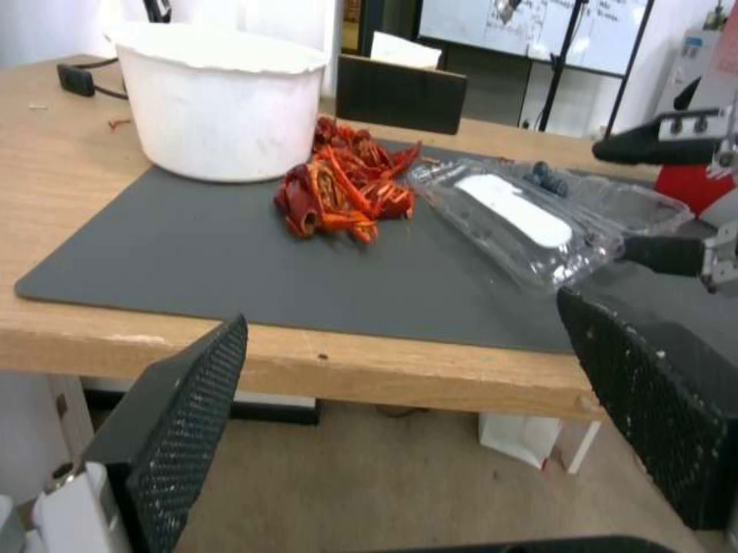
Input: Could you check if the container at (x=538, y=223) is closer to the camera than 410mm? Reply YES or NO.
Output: YES.
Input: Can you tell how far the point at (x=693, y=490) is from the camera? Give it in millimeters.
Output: The camera is 71mm from the point at (x=693, y=490).
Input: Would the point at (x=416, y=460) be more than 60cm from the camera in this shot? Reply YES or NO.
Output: YES.
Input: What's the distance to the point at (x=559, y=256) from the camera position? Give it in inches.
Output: 11.7in, roughly.
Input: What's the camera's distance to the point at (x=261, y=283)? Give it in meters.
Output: The point at (x=261, y=283) sits about 0.265m away.
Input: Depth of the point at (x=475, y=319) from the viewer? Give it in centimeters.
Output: It's 27.2cm away.
